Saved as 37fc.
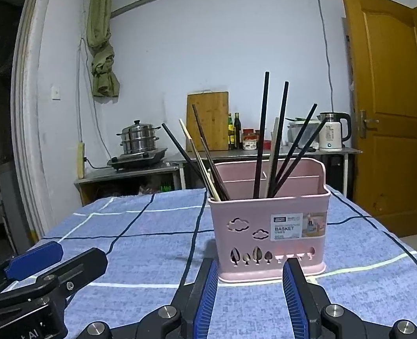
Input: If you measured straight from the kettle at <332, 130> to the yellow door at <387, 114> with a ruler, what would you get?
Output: Around 1.7 feet.
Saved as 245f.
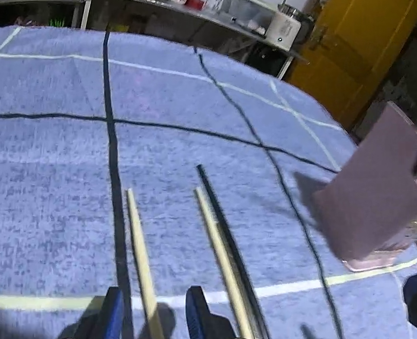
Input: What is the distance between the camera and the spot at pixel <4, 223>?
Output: I'd say 0.4 feet.
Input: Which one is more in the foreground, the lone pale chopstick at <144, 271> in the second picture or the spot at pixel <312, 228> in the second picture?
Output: the lone pale chopstick at <144, 271> in the second picture
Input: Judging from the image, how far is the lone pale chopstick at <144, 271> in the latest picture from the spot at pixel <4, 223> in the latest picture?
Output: Estimated: 0.3 feet.
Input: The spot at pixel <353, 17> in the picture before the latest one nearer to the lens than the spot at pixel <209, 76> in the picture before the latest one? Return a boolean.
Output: true
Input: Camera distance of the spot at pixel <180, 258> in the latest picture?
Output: Depth: 0.5 feet.
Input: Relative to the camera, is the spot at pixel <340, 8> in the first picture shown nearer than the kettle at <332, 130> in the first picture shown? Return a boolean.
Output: false
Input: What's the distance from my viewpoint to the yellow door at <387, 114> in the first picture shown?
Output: The yellow door at <387, 114> in the first picture shown sits about 4.2 feet away.
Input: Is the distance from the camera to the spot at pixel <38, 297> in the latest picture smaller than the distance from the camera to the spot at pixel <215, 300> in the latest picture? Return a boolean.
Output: true
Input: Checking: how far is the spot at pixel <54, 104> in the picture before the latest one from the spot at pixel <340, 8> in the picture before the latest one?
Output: approx 7.3 feet
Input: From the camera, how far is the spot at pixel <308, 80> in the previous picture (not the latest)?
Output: 5.5 feet or so.
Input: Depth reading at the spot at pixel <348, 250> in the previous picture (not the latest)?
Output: Estimated at 1.0 feet.
